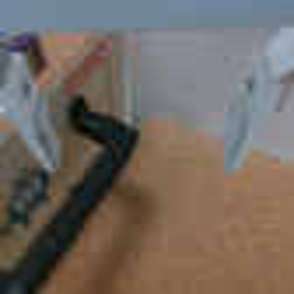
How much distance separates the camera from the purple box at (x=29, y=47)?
12.7 in.
